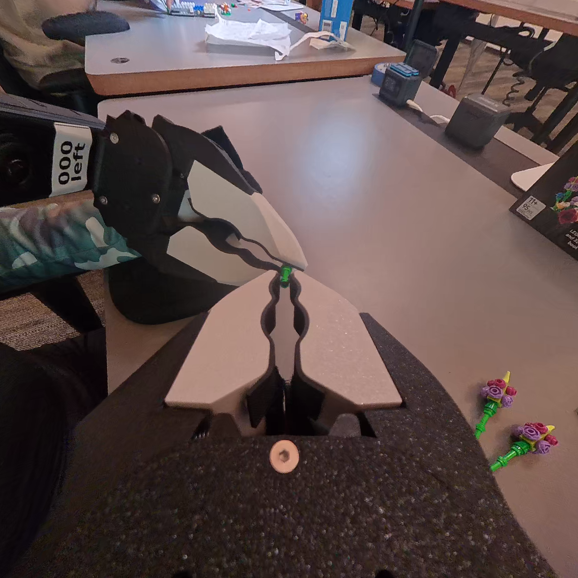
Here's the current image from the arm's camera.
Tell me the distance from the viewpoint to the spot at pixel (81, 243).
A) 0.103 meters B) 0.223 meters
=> B) 0.223 meters
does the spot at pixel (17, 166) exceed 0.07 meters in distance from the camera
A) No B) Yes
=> B) Yes
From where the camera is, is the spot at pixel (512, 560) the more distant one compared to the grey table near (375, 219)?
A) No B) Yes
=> A) No
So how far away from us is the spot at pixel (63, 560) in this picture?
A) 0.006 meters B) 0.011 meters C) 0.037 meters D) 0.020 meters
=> C) 0.037 meters
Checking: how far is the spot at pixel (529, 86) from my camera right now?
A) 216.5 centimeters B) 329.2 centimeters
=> A) 216.5 centimeters
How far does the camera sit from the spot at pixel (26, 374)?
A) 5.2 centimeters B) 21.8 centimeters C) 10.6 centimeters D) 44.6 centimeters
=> B) 21.8 centimeters
